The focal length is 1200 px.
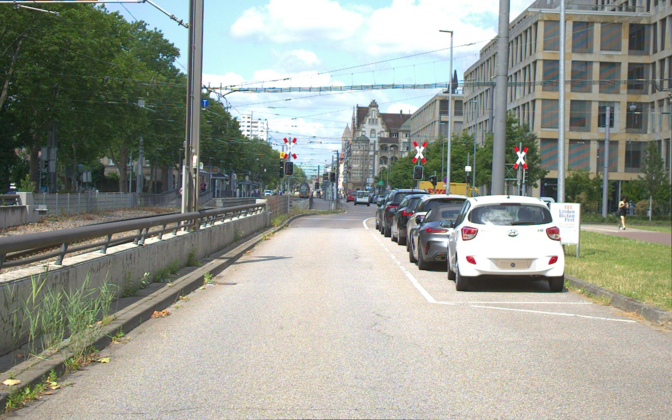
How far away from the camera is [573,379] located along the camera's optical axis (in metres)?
10.1

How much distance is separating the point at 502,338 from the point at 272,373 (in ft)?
11.7

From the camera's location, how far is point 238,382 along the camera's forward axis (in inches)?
383

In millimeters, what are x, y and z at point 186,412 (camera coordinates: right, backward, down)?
(-1023, -8338, 1425)

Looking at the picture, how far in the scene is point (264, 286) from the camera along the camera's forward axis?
786 inches

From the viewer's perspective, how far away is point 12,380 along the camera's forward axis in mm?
8879

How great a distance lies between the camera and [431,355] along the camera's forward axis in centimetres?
1150

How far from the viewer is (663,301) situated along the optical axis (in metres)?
15.8

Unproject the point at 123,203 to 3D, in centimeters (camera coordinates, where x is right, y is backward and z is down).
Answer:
(-1194, -6813, -13)

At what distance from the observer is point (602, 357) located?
11.5m

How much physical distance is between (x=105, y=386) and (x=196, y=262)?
1274cm

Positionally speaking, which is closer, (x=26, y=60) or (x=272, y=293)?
(x=272, y=293)

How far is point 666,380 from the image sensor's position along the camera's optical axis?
10068 mm

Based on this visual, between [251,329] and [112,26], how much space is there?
65.1 meters

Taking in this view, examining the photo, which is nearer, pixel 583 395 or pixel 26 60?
pixel 583 395

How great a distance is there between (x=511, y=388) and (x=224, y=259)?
15848 millimetres

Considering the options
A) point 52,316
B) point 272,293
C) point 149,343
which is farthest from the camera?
point 272,293

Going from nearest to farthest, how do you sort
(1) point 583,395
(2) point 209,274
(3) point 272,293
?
(1) point 583,395, (3) point 272,293, (2) point 209,274

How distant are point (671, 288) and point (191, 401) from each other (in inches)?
432

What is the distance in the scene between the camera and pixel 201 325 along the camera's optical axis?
13.8m

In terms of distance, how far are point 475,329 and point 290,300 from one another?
4215 mm

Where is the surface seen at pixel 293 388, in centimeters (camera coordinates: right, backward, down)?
(-32, -956, 145)

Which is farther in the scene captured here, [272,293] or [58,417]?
[272,293]
